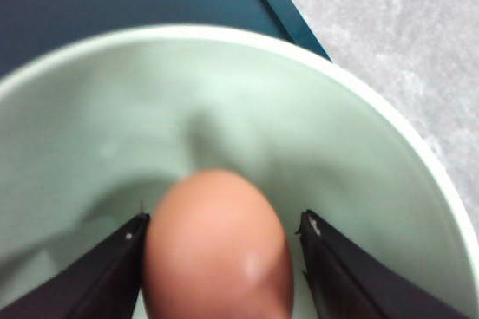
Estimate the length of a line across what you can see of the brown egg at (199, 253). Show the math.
True size ≈ 3.8 cm
Edges: (144, 253), (289, 253)
Apparent size = 289 - 144 = 145 px
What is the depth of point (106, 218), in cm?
13.6
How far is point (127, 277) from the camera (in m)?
0.101
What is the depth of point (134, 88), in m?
0.110
